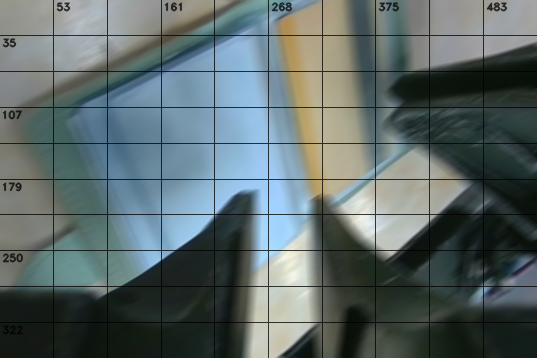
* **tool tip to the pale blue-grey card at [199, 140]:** 1.4 inches
